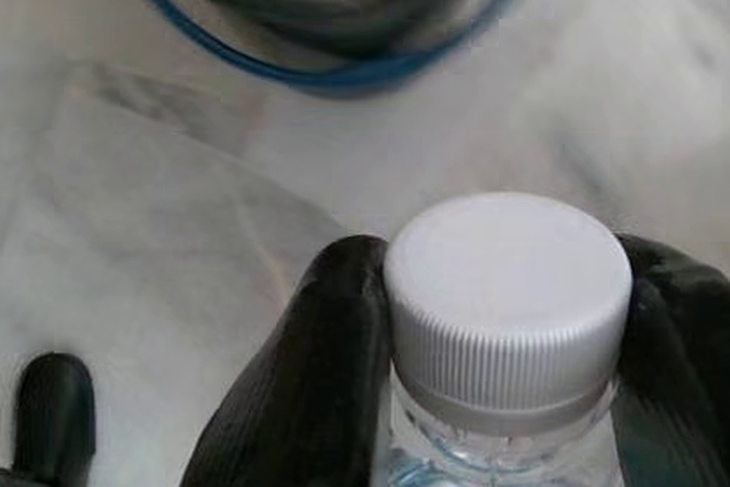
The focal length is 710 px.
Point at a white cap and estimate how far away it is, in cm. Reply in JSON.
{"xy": [510, 284], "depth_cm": 7.9}
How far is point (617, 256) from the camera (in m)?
0.084
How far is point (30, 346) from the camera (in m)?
0.663
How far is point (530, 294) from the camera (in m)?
0.078
